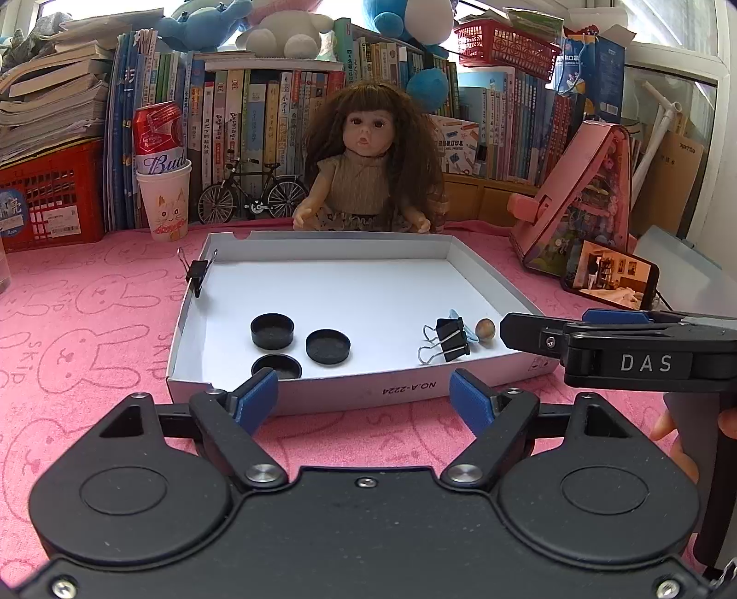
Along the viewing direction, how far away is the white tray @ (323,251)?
39.7 cm
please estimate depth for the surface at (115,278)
31.0 cm
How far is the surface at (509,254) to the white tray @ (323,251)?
30.2 cm
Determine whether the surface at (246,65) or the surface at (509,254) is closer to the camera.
the surface at (246,65)
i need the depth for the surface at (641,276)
39.1 cm
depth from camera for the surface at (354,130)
40.1 cm
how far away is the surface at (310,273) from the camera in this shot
36.8 cm
